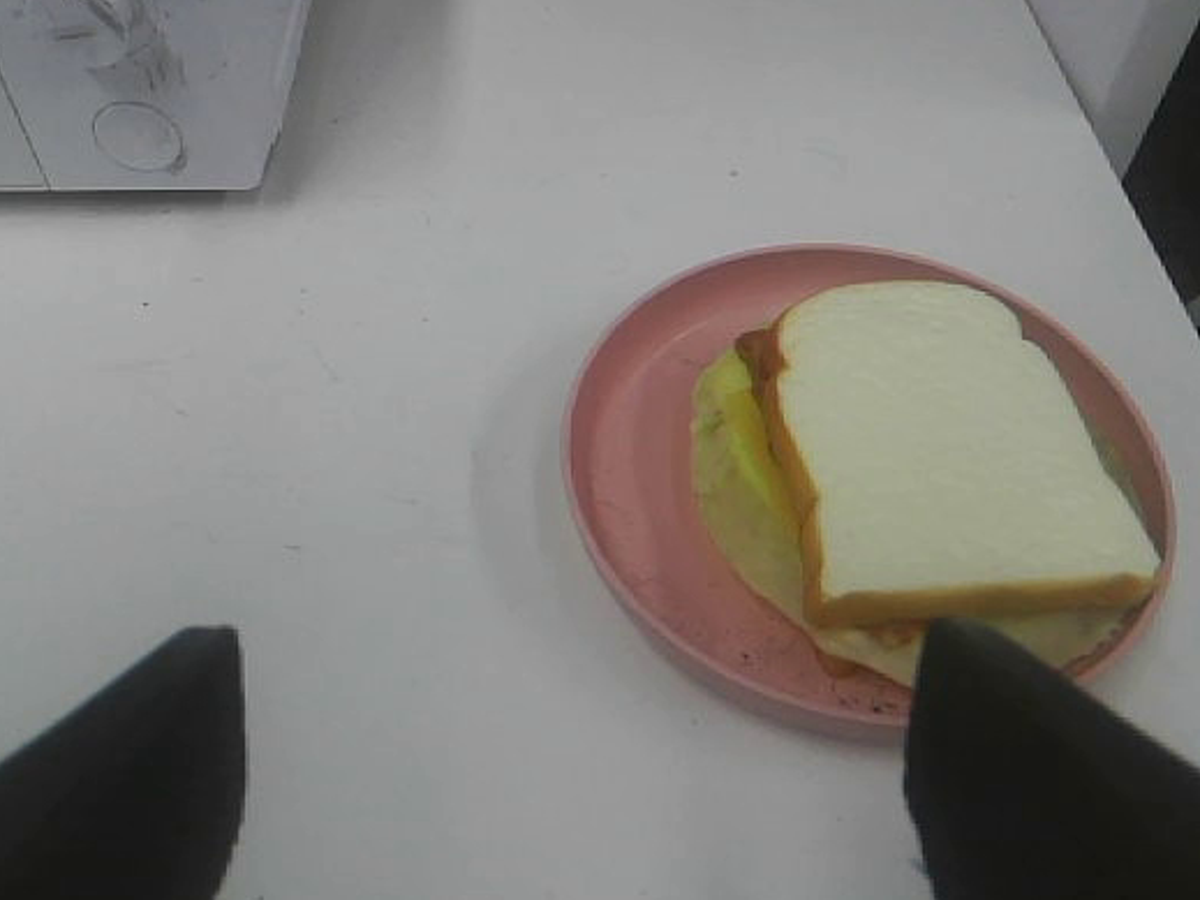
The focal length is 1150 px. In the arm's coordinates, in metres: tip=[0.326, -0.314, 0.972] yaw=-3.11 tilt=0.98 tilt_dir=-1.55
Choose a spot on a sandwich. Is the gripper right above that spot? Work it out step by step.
Sandwich: pixel (944, 477)
Spot straight below the gripper: below the image
Error right in the image ≈ 0.128 m
Error up in the image ≈ 0.153 m
Image right, in the arm's axes = (cos(yaw), sin(yaw)) = (cos(-3.11), sin(-3.11)) = (-1.000, -0.032)
Image up, in the arm's axes = (-sin(yaw), cos(yaw)) = (0.032, -1.000)
Move = error right · image right + error up · image up = 0.128 · (-1.000, -0.032) + 0.153 · (0.032, -1.000) = (-0.123, -0.157) m
Target = tip + move = (0.326, -0.314) + (-0.123, -0.157) = (0.203, -0.471) m
Distance to move = √((-0.123)² + (-0.157)²) = 0.199 m
Lined up (within 0.02 m)? 0.199 ≥ 0.02, so no
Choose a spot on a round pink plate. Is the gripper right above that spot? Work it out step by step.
Round pink plate: pixel (636, 500)
Spot straight below the gripper: below the image
Error right in the image ≈ 0.032 m
Error up in the image ≈ 0.173 m
Image right, in the arm's axes = (cos(yaw), sin(yaw)) = (cos(-3.11), sin(-3.11)) = (-1.000, -0.032)
Image up, in the arm's axes = (-sin(yaw), cos(yaw)) = (0.032, -1.000)
Move = error right · image right + error up · image up = 0.032 · (-1.000, -0.032) + 0.173 · (0.032, -1.000) = (-0.026, -0.174) m
Target = tip + move = (0.326, -0.314) + (-0.026, -0.174) = (0.300, -0.488) m
Distance to move = √((-0.026)² + (-0.174)²) = 0.176 m
Lined up (within 0.02 m)? 0.176 ≥ 0.02, so no
